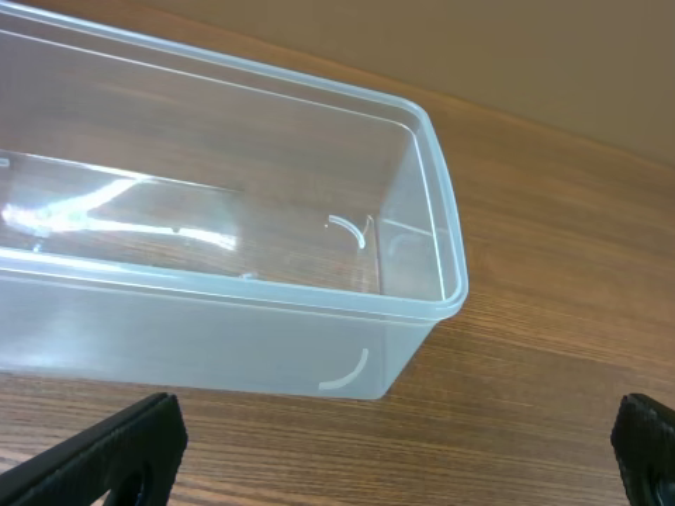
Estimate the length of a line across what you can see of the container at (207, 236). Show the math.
Actual size ≈ 19.3 cm
Edge pixels: (191, 385), (217, 53)
Apparent size = sqrt((217 - 191)^2 + (385 - 53)^2) = 333 px
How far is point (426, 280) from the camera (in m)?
0.227
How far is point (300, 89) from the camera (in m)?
0.288
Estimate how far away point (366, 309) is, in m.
0.175
